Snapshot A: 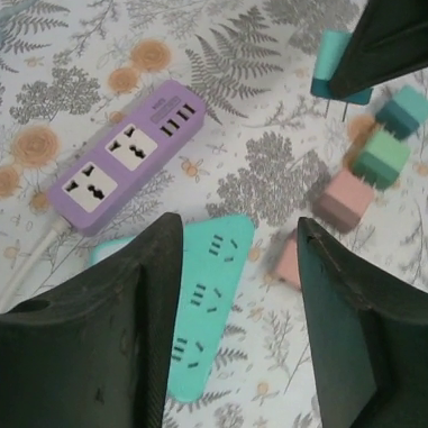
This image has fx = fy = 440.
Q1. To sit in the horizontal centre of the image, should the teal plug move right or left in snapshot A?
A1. left

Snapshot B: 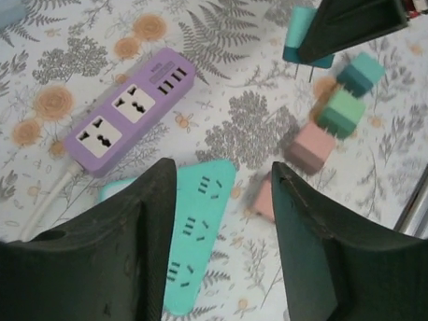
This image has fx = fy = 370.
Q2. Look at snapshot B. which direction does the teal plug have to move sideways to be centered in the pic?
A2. left

